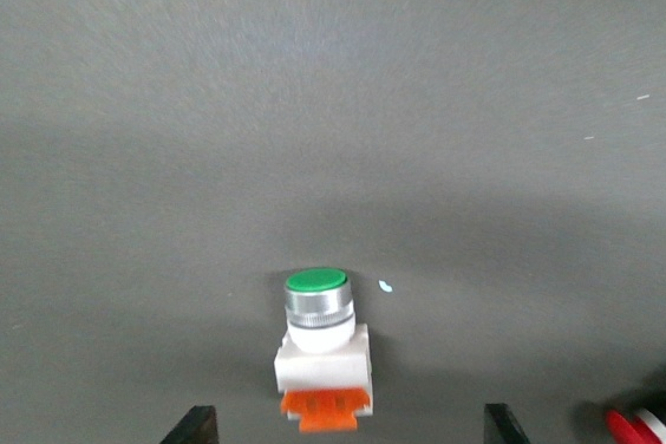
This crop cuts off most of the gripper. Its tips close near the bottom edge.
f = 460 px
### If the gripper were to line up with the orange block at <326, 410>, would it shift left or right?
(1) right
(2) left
(2)

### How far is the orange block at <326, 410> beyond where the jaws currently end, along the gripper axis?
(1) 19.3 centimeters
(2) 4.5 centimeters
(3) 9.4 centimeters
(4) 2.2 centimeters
(4)

